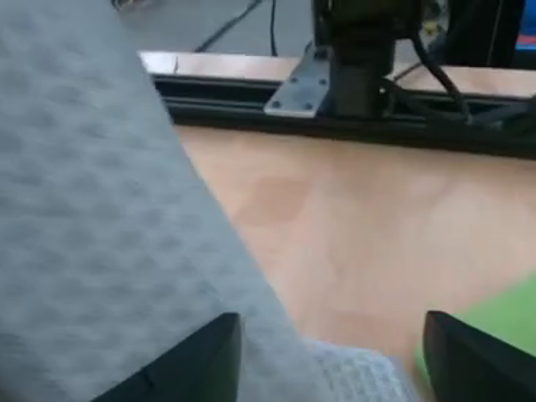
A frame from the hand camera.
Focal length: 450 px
> Could you work out how far sideways the hand must move to line up with the grey fabric near (9, 223)? A rough figure will do. Tell me briefly.
For the grey fabric near (9, 223): 66 mm left.
> For the grey fabric near (9, 223), give the up-or-down offset from the gripper's boresight in the wrist image. A rough figure will do. Answer in a sentence.
The grey fabric near (9, 223) is 31 mm up.
